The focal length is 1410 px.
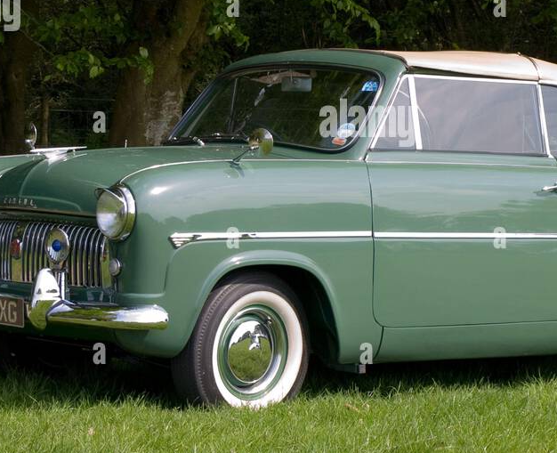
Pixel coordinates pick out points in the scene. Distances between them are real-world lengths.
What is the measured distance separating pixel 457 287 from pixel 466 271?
9cm

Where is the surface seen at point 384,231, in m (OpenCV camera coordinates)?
(0.52, 0.03, 6.82)

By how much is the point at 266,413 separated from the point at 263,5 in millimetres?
19395

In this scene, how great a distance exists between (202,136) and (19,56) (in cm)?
802

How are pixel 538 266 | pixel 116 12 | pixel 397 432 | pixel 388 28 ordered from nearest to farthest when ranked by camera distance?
pixel 397 432
pixel 538 266
pixel 116 12
pixel 388 28

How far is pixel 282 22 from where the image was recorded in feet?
82.7

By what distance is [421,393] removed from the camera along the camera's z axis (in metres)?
7.13

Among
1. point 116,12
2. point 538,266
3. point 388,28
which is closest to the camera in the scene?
point 538,266

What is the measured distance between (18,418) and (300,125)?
84.0 inches

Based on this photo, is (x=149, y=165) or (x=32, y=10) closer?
(x=149, y=165)

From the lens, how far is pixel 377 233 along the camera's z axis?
22.3ft

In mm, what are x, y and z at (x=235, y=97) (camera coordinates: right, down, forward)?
(-237, -711, 7753)

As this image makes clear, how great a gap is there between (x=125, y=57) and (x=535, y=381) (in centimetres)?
675

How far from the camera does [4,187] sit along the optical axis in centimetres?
703

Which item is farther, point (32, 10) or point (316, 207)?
point (32, 10)

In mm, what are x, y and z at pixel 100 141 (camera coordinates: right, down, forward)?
(-2458, -1189, 19677)

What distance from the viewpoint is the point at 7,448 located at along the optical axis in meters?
5.66

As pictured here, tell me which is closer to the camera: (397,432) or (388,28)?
(397,432)

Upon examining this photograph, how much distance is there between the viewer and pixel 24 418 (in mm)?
6206

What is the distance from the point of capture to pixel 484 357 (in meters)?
7.65

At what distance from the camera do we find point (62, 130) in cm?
2032

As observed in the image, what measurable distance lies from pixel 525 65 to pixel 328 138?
132 centimetres

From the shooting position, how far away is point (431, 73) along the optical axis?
7.33 meters
